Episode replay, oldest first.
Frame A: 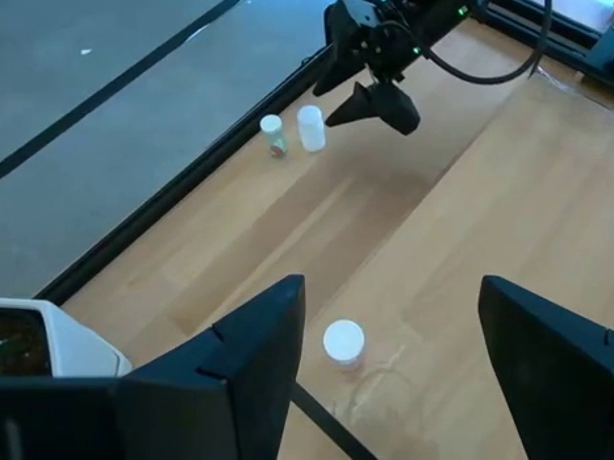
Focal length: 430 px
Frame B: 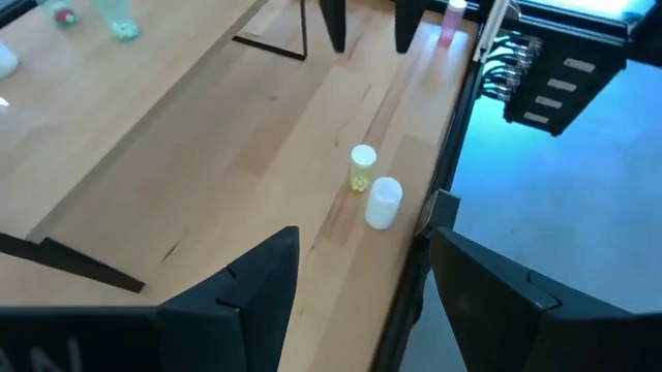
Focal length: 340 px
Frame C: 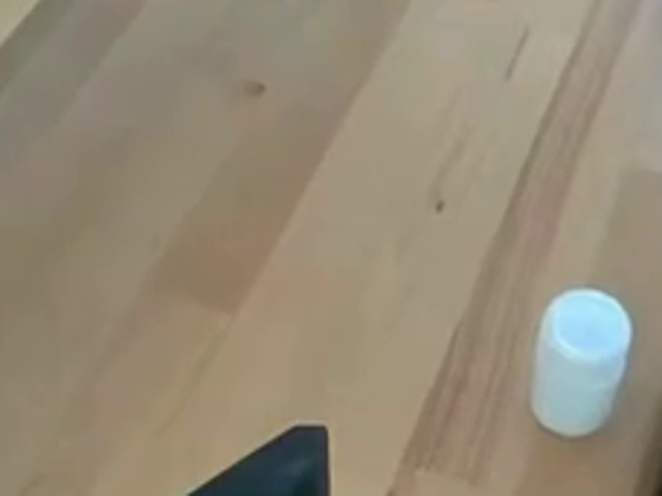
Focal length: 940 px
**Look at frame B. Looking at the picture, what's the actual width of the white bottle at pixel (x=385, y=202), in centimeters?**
3.1 centimetres.

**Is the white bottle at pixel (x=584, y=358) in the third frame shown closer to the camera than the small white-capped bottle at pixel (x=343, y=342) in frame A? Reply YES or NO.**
NO.

